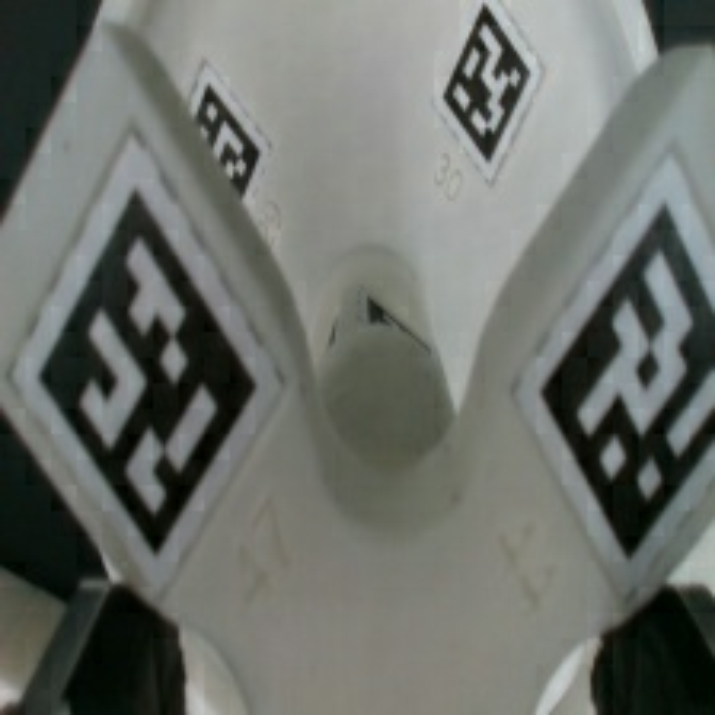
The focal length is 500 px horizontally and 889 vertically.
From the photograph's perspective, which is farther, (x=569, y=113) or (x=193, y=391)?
(x=569, y=113)

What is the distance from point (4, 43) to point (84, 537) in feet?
0.327

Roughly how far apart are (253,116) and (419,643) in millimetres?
125

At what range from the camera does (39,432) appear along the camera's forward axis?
0.184ft

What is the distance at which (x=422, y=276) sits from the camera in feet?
0.566

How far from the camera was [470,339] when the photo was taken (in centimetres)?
17.7

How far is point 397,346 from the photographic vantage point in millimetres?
114

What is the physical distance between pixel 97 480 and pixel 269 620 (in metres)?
0.022

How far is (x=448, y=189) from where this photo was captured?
6.61 inches

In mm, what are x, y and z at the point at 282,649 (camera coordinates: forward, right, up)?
(63, -10, -21)

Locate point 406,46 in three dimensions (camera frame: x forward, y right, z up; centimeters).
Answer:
(16.0, 1.4, 5.4)

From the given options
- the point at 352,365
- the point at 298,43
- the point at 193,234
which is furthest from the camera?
the point at 298,43

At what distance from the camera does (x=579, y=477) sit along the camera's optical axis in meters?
0.057

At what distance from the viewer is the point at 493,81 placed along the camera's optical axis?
162 millimetres

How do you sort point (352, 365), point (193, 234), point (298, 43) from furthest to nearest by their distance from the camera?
point (298, 43) > point (352, 365) > point (193, 234)

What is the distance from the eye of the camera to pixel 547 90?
0.535ft

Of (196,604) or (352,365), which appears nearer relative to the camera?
(196,604)

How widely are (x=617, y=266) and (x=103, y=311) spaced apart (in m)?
0.054

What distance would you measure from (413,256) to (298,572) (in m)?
0.118

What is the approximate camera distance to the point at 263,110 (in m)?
0.162

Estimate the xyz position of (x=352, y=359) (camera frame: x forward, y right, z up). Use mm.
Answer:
(110, -2, -1)

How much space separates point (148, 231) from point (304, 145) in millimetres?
116
